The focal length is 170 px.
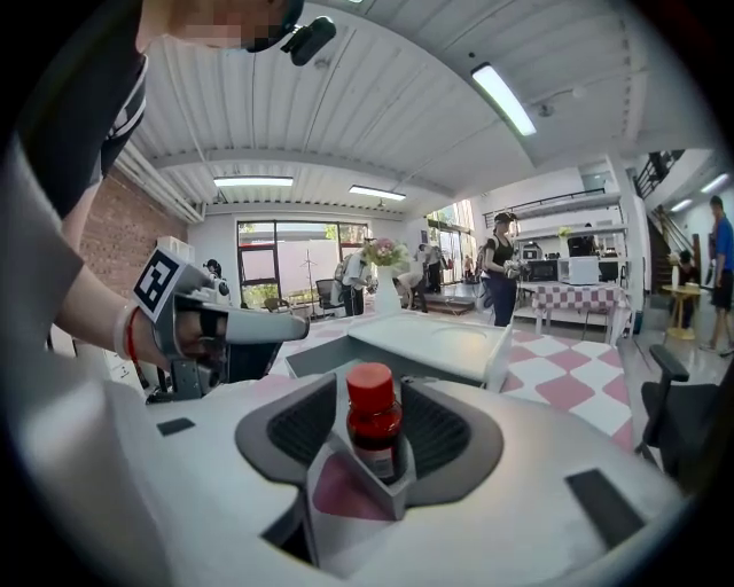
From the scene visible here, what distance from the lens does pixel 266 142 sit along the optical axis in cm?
174.1

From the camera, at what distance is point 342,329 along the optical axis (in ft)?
1.83

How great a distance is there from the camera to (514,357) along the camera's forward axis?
0.26 meters

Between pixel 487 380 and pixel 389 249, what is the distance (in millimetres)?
491

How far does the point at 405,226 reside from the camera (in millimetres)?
5080

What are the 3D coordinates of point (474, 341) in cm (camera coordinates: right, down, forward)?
(14.0, 6.7, 19.9)

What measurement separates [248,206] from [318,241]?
1.93 metres

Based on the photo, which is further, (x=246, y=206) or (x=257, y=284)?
(x=257, y=284)

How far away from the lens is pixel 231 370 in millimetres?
150

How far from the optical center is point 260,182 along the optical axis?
2.15 metres

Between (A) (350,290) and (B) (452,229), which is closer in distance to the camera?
(A) (350,290)

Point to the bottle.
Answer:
(374, 419)

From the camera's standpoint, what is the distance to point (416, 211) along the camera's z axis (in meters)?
4.61

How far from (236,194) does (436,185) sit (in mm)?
4344

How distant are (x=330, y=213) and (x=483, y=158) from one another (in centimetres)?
366.6

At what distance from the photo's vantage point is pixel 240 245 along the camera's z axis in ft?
11.89

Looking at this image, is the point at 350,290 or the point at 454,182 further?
the point at 454,182

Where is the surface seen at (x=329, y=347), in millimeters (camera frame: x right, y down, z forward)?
(-66, 104, 297)
